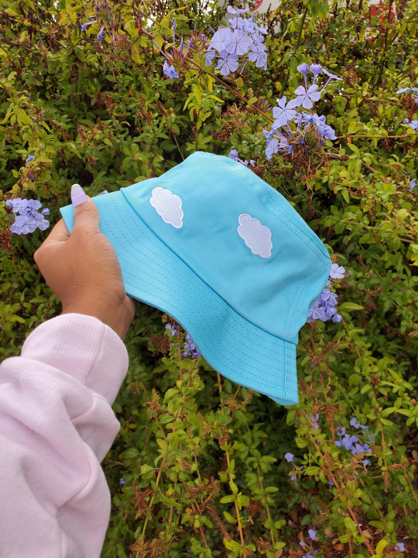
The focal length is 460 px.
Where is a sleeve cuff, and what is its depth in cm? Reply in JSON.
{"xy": [81, 351], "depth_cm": 39.0}
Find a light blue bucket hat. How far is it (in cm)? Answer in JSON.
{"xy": [221, 265], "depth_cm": 48.3}
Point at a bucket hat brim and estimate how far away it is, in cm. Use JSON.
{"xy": [194, 305], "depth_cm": 46.9}
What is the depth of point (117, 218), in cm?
50.4
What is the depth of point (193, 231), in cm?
48.9
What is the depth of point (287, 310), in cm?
49.4
